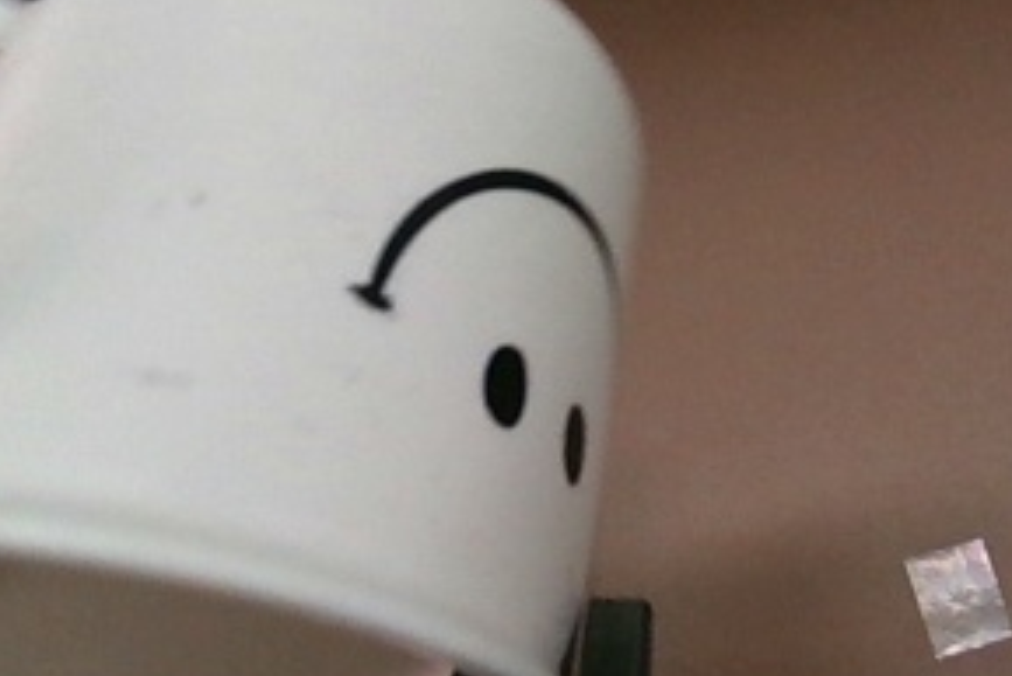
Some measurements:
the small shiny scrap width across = 2.5 centimetres
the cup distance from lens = 12.7 centimetres
